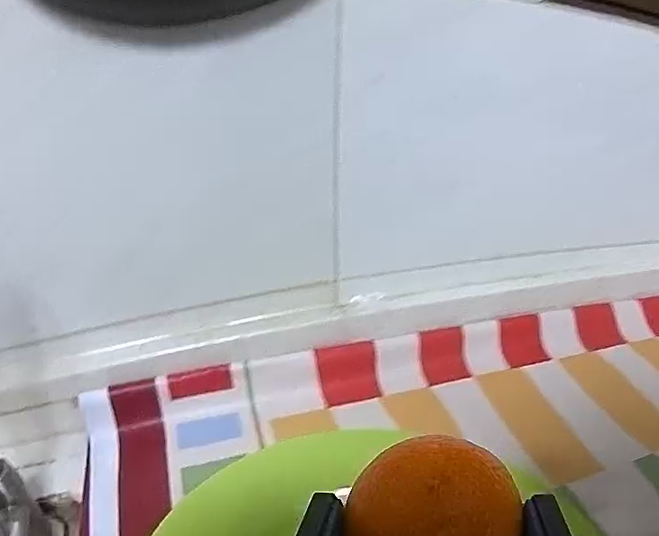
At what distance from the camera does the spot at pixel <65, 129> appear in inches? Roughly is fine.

approx. 11 in

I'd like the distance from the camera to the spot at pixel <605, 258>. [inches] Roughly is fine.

approx. 16 in

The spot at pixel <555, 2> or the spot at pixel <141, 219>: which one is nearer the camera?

the spot at pixel <141, 219>

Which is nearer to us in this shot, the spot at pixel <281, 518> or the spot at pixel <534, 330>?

the spot at pixel <281, 518>

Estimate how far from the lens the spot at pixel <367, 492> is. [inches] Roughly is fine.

approx. 4 in

